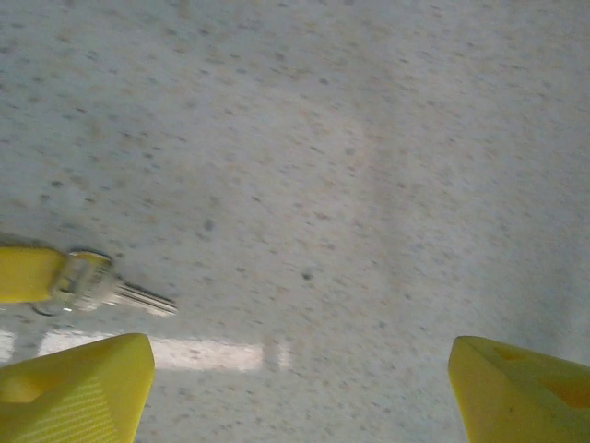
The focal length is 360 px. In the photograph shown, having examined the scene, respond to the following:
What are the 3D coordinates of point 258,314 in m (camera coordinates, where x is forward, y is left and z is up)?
(0.196, 0.020, -0.051)

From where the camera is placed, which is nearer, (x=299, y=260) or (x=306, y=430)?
(x=299, y=260)

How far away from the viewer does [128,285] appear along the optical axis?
0.16 metres

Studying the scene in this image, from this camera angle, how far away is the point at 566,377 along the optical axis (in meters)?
0.07

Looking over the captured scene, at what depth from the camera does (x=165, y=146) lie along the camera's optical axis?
0.16 meters

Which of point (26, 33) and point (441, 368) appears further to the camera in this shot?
point (441, 368)

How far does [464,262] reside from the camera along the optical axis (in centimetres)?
26.0

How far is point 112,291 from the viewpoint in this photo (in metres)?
0.16

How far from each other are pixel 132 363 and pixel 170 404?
0.12 metres

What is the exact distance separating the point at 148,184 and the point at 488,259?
244mm

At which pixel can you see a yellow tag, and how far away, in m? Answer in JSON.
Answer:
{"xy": [28, 273], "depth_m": 0.140}

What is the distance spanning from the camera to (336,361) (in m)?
0.23

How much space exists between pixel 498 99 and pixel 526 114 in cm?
3.4

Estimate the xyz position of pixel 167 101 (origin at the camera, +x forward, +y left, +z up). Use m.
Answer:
(0.153, 0.055, 0.051)

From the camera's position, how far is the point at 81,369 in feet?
0.23

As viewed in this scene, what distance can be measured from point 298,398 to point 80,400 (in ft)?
0.59

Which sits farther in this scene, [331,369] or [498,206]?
[498,206]

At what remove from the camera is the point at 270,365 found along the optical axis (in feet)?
0.68
